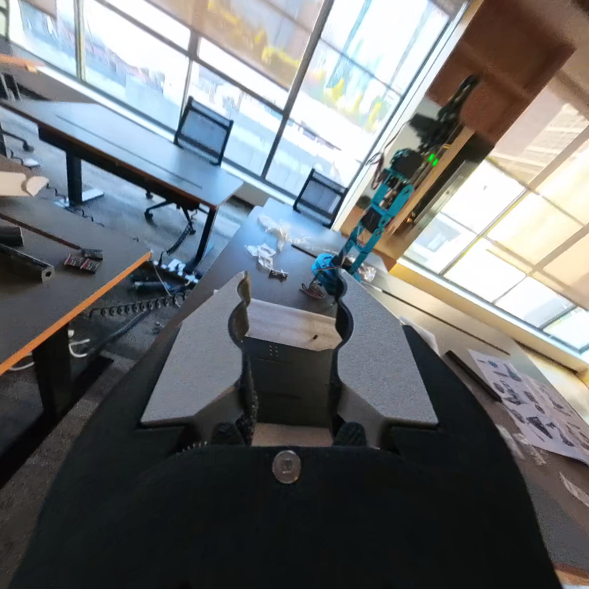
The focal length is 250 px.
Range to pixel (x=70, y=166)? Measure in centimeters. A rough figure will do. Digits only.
181
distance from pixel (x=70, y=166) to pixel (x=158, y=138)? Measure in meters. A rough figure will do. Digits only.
0.66
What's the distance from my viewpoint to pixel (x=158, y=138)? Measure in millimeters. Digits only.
1972
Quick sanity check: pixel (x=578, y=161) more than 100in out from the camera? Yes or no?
yes
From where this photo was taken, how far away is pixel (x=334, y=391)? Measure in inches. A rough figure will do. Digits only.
3
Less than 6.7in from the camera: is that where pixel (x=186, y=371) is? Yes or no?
yes
